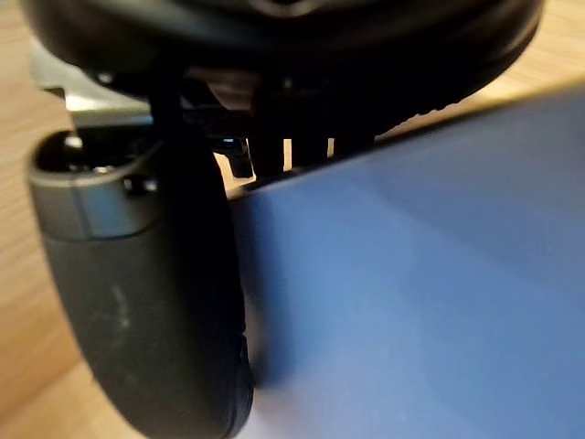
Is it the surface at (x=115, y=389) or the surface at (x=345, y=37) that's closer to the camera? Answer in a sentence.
Of the surface at (x=115, y=389) and the surface at (x=345, y=37), the shallower in depth is the surface at (x=345, y=37).

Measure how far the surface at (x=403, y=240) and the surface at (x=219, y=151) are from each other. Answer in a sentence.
The distance from the surface at (x=403, y=240) to the surface at (x=219, y=151) is 7.0 cm.

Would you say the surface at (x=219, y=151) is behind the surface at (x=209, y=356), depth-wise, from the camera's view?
yep

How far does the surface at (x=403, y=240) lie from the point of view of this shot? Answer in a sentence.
From the viewpoint of this photo, the surface at (x=403, y=240) is 8.2 cm away.

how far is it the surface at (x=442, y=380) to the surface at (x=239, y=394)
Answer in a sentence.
The surface at (x=442, y=380) and the surface at (x=239, y=394) sit about 6.6 cm from each other.

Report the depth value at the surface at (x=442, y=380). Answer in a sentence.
Seen from the camera, the surface at (x=442, y=380) lies at a depth of 8.9 cm.

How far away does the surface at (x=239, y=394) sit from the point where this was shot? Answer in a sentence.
The distance from the camera to the surface at (x=239, y=394) is 8.8 cm.

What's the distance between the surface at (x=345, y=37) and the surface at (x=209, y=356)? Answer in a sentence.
Going straight from the surface at (x=345, y=37) to the surface at (x=209, y=356) covers 7.7 cm.

